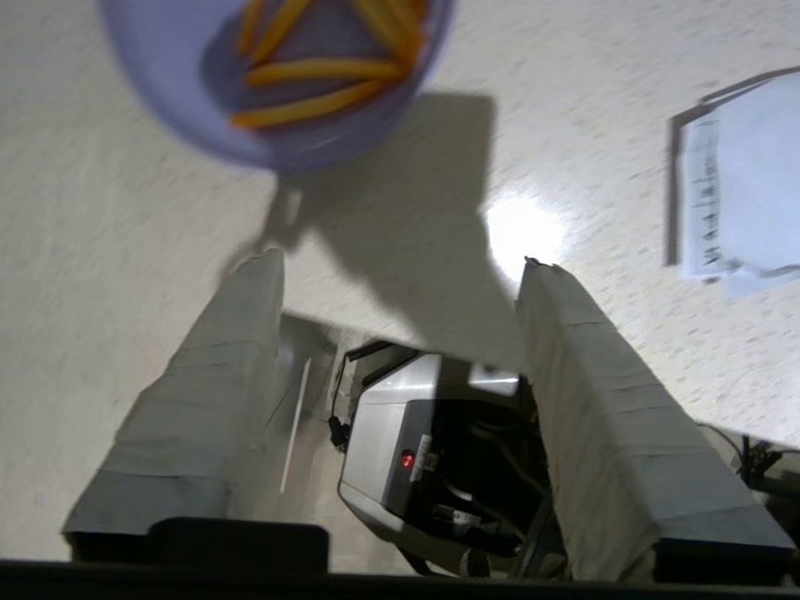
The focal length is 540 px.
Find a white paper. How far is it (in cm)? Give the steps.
Position in the image: (783, 167)
Opposite edges: (774, 72), (774, 285)
Size in the image = 285 - 72 = 213 px
Real size ≈ 11.2 cm
Distance from the camera = focal length * real size / size in the image = 540 * 11.2 / 213 = 28.4 cm
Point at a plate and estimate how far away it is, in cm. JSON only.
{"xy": [195, 95], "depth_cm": 32.1}
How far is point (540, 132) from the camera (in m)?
0.304
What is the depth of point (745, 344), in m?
0.312
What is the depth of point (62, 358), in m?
0.387
